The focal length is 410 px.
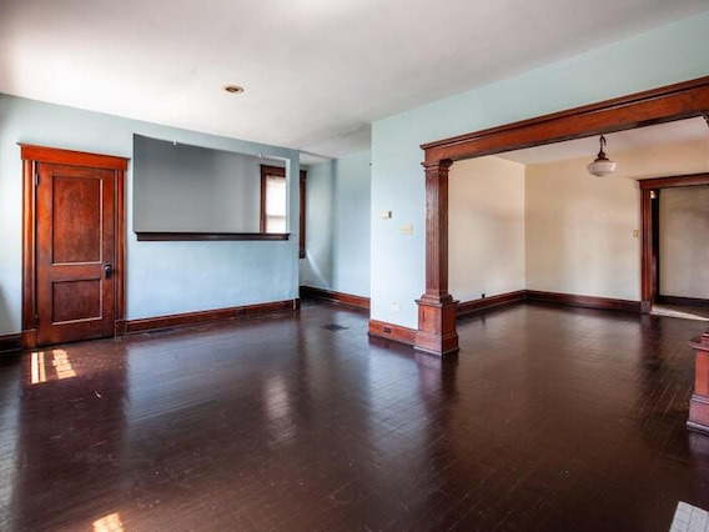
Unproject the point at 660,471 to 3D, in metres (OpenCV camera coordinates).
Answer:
(1.73, 1.16, 2.23)

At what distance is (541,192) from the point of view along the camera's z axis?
8.48 meters

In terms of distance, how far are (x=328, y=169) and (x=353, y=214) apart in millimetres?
1254

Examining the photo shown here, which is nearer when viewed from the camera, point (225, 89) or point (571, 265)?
point (225, 89)

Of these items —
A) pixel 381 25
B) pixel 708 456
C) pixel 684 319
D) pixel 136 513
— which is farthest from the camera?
pixel 684 319

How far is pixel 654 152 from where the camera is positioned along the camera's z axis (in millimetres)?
6792

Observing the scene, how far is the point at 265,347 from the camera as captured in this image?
4.91 m

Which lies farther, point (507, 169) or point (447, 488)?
point (507, 169)

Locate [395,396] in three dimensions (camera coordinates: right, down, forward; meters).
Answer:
(0.34, 1.09, 3.37)

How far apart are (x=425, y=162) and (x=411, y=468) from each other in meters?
3.47

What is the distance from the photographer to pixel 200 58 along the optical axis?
3.61 m

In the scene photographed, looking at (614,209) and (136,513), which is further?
(614,209)

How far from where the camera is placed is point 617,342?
501 centimetres

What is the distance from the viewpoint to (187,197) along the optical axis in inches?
286

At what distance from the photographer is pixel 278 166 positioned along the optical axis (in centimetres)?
842

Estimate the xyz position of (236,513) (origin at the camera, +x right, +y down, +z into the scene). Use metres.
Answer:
(-0.55, 1.17, 1.93)

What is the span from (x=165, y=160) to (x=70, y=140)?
6.21ft

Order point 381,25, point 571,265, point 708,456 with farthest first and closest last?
point 571,265 > point 381,25 > point 708,456

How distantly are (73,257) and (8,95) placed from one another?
75.0 inches

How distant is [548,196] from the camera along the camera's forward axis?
836cm

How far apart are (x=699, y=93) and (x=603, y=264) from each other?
5607 mm

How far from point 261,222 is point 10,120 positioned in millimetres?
4116

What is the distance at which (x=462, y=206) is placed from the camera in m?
7.16
